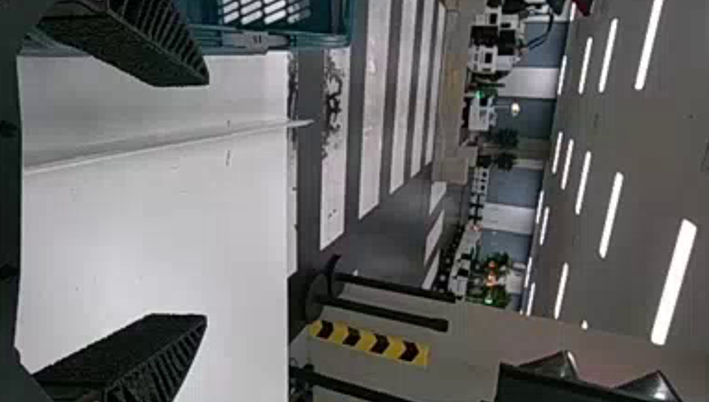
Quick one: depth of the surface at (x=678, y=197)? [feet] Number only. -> 12.3
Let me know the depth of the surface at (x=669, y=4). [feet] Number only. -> 15.4
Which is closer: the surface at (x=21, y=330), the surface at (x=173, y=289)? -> surface at (x=21, y=330)
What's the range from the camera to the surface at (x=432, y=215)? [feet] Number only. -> 23.7
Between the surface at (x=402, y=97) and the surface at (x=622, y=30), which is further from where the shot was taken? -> surface at (x=622, y=30)
